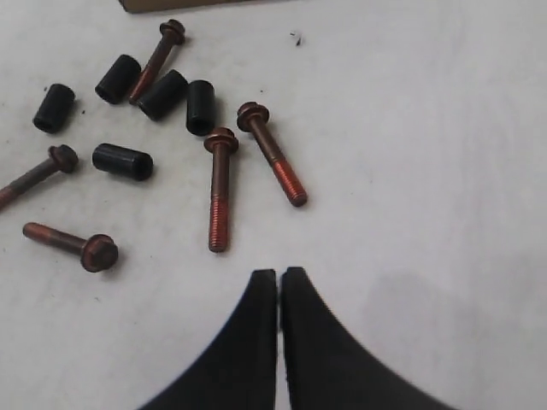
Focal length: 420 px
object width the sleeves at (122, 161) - 1.7 centimeters.
